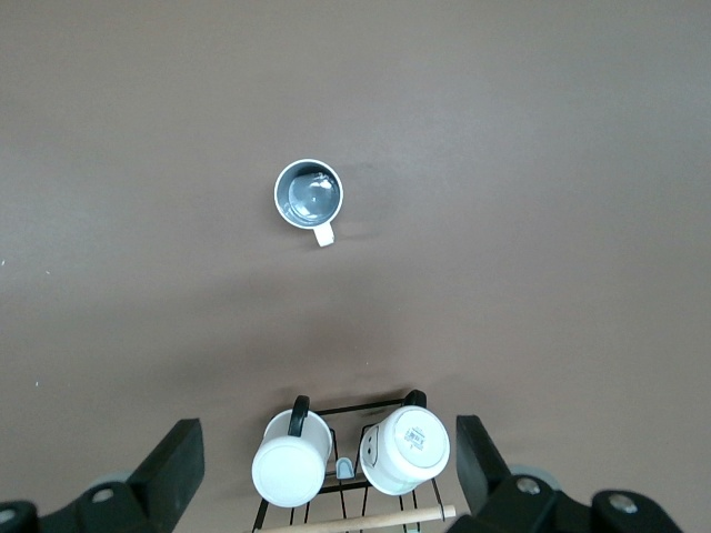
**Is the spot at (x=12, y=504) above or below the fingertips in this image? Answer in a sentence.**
The spot at (x=12, y=504) appears below the fingertips in the image.

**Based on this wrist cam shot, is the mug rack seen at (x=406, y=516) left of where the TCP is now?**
No.

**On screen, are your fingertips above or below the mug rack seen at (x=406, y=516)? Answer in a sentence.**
In the picture, the fingertips are above the mug rack seen at (x=406, y=516).

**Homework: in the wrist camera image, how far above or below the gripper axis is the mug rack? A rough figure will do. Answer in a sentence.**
Seen from the wrist camera, the mug rack sits off the gripper axis vertically, at 27 centimetres down.

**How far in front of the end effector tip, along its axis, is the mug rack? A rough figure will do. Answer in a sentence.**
The gripper's remaining advance to be level with the mug rack is 31 centimetres.

